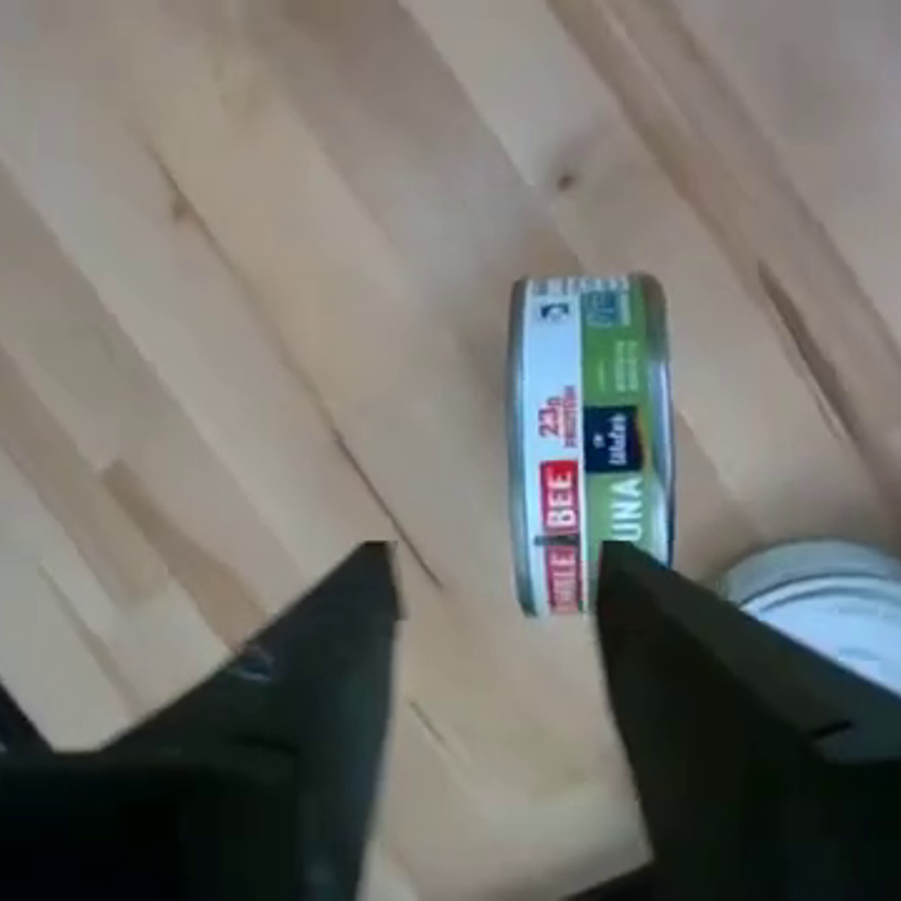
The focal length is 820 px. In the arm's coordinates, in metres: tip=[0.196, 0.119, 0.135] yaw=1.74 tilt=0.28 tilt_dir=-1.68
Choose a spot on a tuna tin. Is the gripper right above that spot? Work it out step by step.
Tuna tin: at (591, 439)
Where the gripper would land: (567, 449)
Gap right in the picture ≈ 0.005 m
Gap up in the picture ≈ 0.002 m
Picture right, in the arm's axes = (cos(yaw), sin(yaw)) = (cos(1.74), sin(1.74)) = (-0.168, 0.986)
Picture up, in the arm's axes = (-sin(yaw), cos(yaw)) = (-0.986, -0.168)
Move = gap right × picture right + gap up × picture up = 0.005 × (-0.168, 0.986) + 0.002 × (-0.986, -0.168) = (-0.003, 0.005) m
New position = tip + move = (0.196, 0.119) + (-0.003, 0.005) = (0.193, 0.124) m
Length of the move = √((-0.003)² + 0.005²) = 0.006 m
Lined up (within 0.02 m)? 0.006 < 0.02, so yes
